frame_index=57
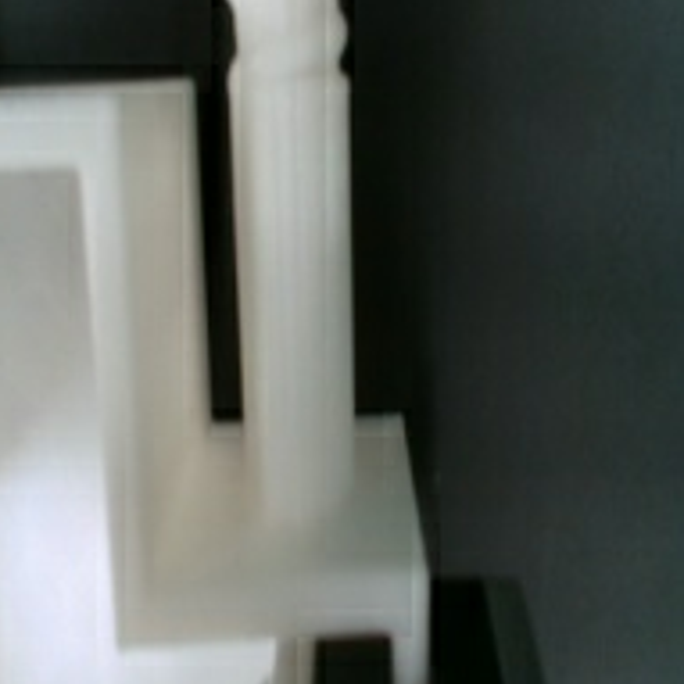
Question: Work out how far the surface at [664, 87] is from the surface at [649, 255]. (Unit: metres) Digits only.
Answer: 0.017

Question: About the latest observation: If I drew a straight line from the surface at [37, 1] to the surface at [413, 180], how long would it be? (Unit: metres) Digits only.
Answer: 0.068

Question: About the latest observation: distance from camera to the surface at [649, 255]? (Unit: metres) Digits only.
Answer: 0.104

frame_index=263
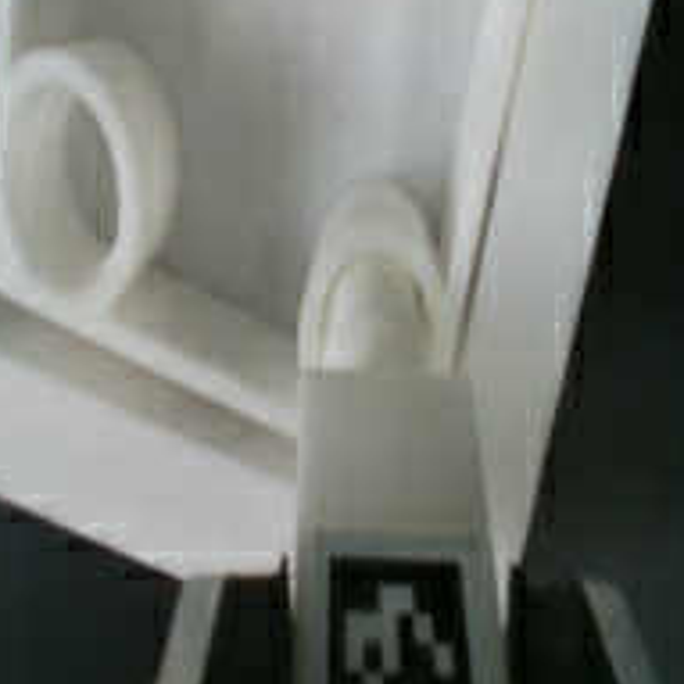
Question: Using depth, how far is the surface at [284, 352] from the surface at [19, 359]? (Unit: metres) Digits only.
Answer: 0.058

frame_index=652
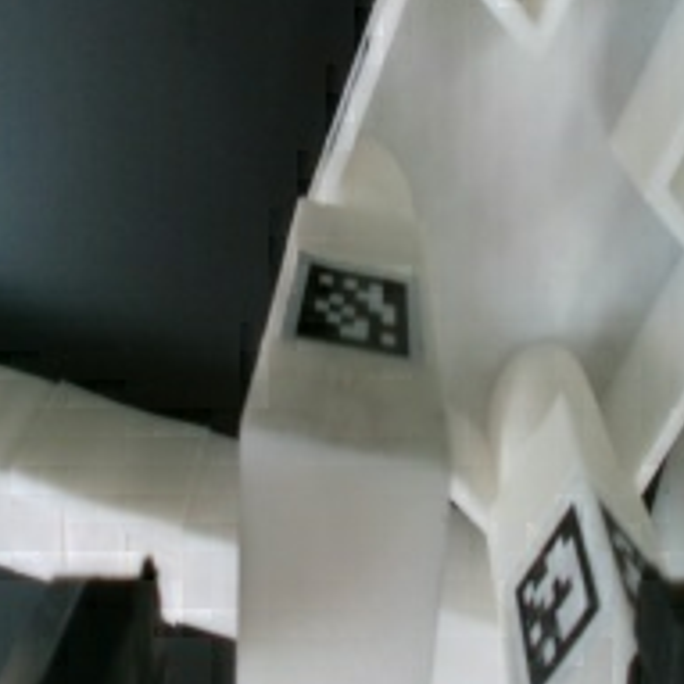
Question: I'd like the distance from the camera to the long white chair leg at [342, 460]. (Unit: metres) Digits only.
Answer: 0.076

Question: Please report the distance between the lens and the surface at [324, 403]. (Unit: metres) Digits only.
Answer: 0.081

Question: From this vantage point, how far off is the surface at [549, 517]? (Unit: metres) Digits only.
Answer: 0.133

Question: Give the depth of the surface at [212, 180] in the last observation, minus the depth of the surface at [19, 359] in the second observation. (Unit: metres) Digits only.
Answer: 0.045

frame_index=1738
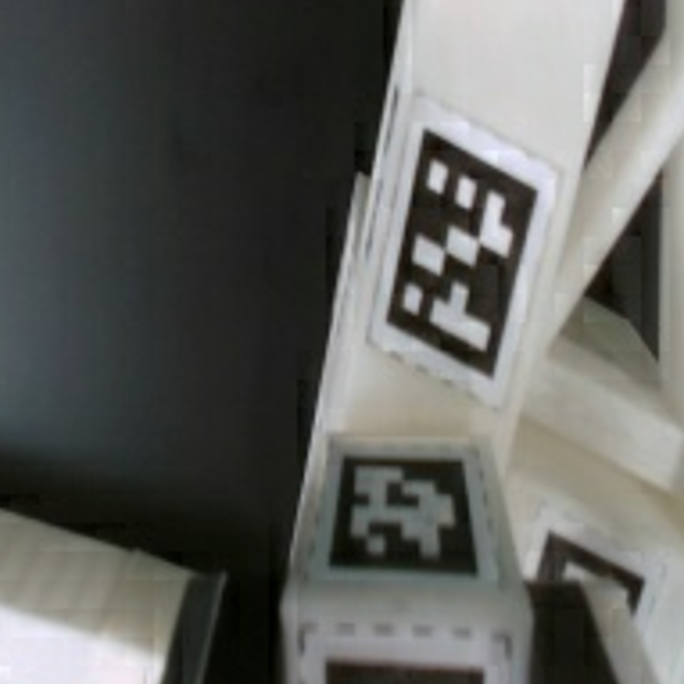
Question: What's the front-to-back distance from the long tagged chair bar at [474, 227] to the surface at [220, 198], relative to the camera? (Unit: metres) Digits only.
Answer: 0.099

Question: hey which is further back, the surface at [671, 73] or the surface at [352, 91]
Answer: surface at [352, 91]

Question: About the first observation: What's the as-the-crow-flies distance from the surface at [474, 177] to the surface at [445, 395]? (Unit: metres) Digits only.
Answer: 0.024

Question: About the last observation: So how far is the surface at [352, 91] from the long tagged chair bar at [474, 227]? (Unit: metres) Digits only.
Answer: 0.099

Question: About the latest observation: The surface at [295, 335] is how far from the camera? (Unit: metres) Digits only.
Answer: 0.204

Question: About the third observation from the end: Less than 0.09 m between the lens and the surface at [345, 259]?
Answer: No

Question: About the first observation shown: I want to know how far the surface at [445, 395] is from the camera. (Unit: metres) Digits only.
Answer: 0.109

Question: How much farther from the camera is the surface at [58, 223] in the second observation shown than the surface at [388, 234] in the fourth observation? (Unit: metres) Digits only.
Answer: 0.043

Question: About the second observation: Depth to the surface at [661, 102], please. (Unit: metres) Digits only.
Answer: 0.134

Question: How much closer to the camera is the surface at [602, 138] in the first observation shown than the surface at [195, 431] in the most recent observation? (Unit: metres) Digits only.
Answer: 0.111

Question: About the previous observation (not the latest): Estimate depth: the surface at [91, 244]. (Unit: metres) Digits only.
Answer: 0.178

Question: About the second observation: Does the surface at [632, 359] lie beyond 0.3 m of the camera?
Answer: No

